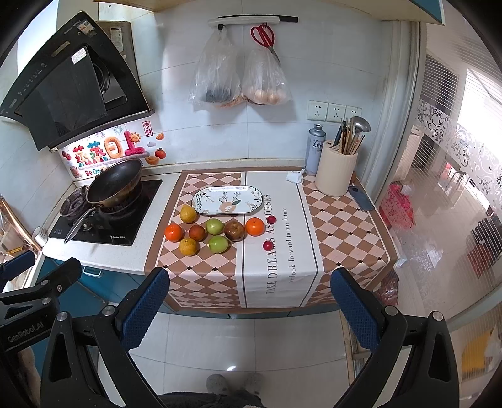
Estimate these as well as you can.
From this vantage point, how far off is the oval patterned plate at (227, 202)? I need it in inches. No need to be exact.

approx. 30 inches

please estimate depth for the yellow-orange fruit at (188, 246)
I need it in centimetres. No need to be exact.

approx. 57 centimetres

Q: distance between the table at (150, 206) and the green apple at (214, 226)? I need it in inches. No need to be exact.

approx. 14 inches

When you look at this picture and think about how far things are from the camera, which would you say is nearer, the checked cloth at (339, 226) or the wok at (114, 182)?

the checked cloth

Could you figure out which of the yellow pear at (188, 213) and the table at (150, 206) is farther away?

the table

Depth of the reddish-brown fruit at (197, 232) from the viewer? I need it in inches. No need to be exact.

approx. 24 inches

